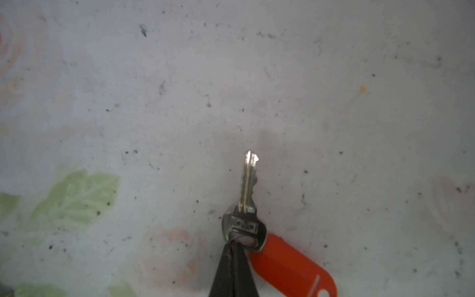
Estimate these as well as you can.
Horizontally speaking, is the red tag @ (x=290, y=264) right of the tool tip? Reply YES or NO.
YES
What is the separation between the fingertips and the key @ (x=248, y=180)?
1.5 in
